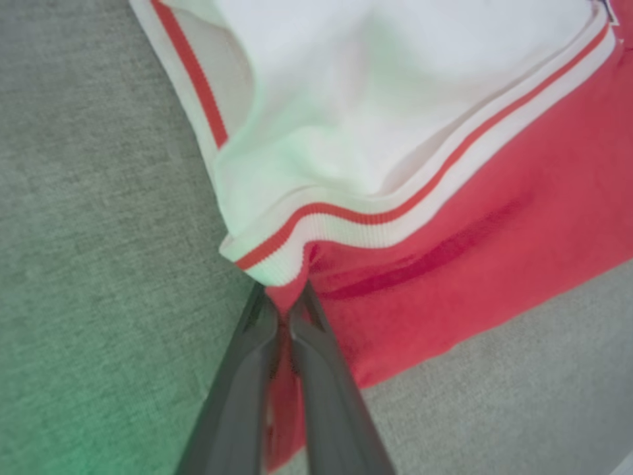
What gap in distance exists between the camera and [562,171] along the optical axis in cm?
13.9

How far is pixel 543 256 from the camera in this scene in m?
0.14

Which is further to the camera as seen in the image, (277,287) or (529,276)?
(529,276)

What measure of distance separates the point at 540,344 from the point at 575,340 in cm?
2.5

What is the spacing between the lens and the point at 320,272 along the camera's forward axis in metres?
0.10

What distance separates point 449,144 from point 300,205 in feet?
0.20

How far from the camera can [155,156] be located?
81mm

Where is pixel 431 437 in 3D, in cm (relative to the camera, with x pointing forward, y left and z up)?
(12.4, -4.2, -7.4)

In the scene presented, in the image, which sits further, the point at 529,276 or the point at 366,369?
the point at 529,276

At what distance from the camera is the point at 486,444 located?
13.8cm

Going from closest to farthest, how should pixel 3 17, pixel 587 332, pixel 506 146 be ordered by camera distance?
pixel 3 17, pixel 506 146, pixel 587 332

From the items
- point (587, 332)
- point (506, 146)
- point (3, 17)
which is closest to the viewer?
point (3, 17)

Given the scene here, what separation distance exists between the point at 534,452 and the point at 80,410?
0.602 ft

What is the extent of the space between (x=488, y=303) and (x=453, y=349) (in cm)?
2.1

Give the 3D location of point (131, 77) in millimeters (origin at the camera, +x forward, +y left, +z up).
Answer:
(79, 48, 42)

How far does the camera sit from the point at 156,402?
85mm

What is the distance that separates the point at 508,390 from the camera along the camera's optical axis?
5.48 inches

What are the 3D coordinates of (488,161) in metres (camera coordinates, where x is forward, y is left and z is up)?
(0.124, -0.064, 0.028)

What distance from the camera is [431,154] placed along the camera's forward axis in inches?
4.43

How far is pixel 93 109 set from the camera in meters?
0.08

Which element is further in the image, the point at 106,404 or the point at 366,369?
the point at 366,369

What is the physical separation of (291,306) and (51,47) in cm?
9.0

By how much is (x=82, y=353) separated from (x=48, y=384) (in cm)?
1.1
